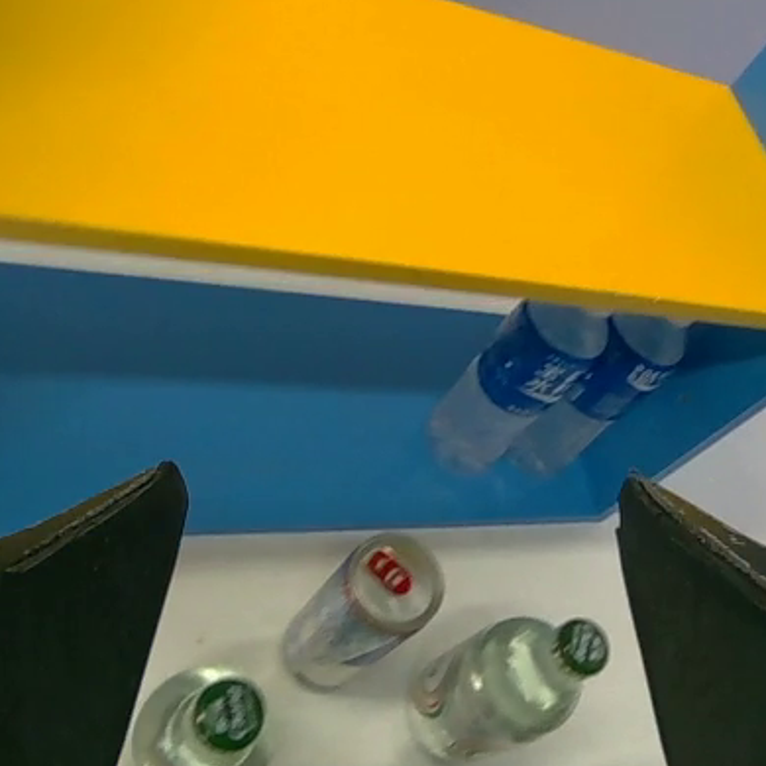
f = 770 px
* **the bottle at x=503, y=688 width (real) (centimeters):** 6.1
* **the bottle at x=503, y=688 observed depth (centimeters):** 39.4
